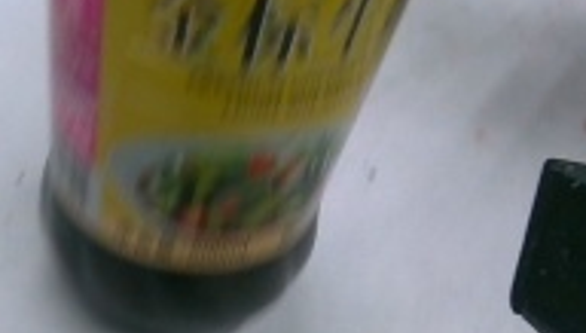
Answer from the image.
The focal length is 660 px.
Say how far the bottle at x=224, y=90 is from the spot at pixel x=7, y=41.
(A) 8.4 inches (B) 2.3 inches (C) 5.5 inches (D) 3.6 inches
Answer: C
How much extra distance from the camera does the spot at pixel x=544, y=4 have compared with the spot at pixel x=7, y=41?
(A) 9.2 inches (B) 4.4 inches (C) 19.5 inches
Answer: B
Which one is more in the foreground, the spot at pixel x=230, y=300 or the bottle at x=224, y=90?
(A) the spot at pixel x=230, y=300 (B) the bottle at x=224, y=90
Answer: B
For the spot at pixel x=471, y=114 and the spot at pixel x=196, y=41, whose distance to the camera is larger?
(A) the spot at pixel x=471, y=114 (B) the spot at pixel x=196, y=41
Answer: A
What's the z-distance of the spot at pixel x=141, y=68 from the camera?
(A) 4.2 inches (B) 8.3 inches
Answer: A
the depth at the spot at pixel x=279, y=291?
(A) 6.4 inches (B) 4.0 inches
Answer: A
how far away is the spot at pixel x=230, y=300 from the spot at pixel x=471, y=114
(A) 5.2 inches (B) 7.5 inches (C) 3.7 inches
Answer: A
